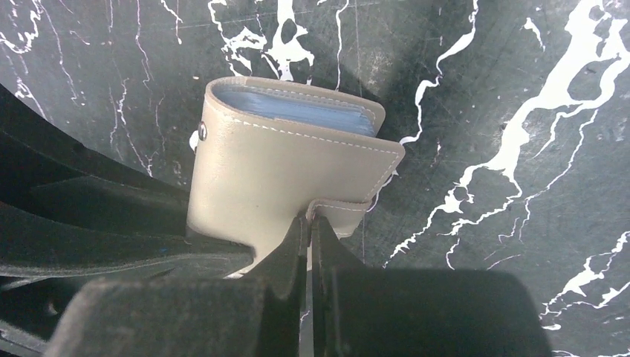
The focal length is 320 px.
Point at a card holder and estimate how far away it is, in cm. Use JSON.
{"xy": [292, 159], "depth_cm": 12.4}
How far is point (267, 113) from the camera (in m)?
0.11
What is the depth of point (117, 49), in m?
0.17
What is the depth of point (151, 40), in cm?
15.8
